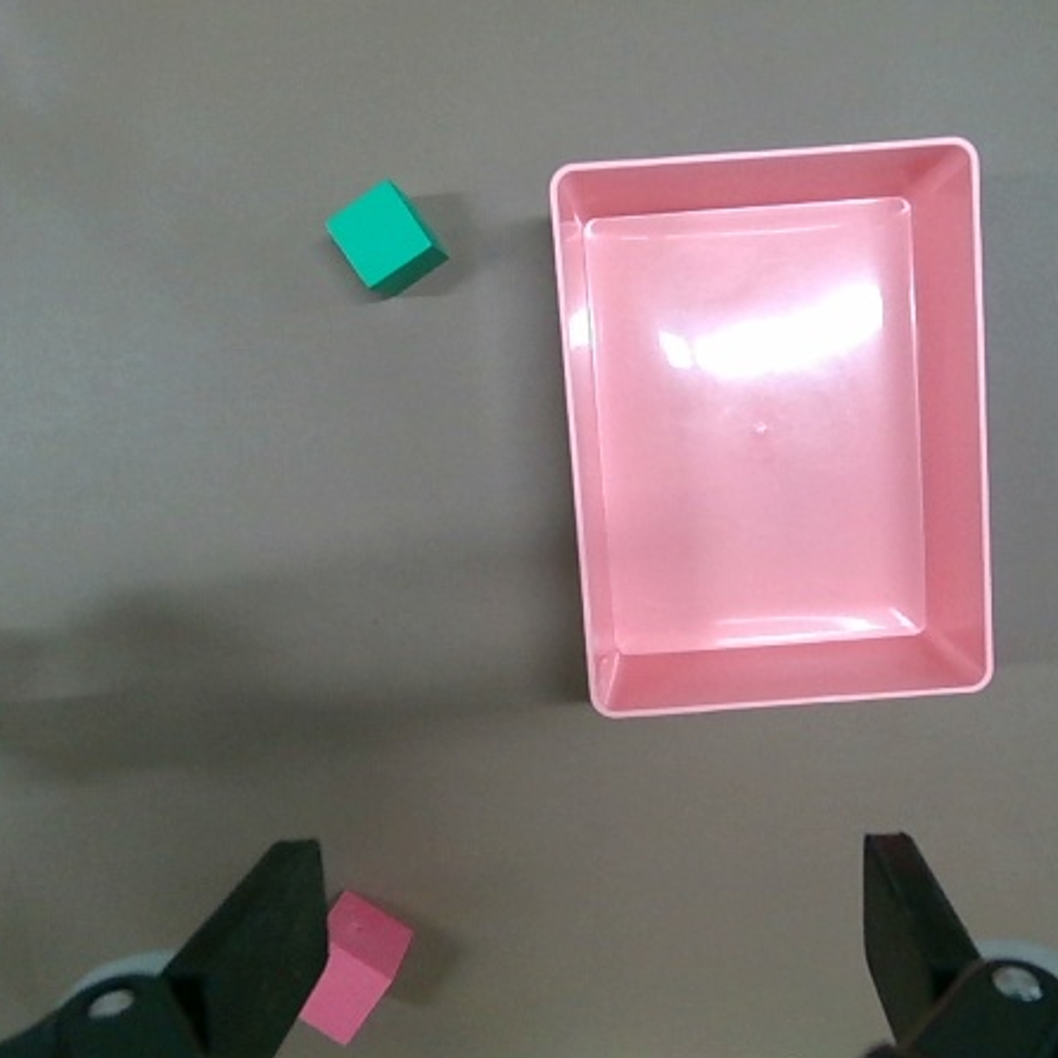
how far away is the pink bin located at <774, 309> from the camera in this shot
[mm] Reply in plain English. From the viewpoint of this photo, the pink bin located at <774, 309> is 618 millimeters away.
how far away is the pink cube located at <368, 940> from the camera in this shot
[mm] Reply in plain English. From the viewpoint of this photo, the pink cube located at <368, 940> is 634 millimeters away.
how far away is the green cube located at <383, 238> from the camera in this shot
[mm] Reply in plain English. From the viewpoint of this photo, the green cube located at <383, 238> is 568 millimeters away.
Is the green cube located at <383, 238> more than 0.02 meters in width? yep
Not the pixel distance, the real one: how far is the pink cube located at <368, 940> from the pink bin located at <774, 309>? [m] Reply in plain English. The pink cube located at <368, 940> and the pink bin located at <774, 309> are 0.516 meters apart.
